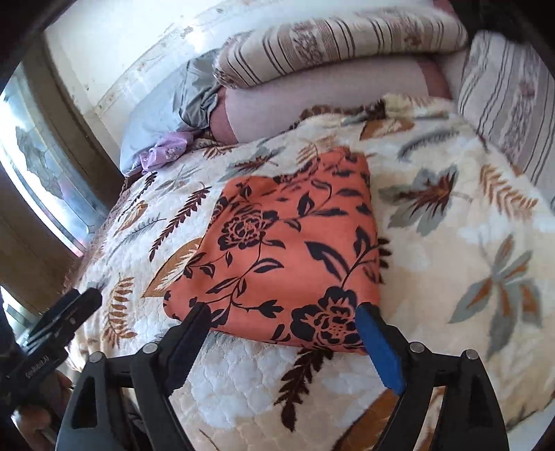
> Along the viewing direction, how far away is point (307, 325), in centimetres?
16.2 cm
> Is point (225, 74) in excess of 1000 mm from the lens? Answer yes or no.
no
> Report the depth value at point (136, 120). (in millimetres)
703 mm
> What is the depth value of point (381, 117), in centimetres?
43.4 cm
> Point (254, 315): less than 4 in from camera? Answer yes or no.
no
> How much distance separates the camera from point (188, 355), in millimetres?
77 mm
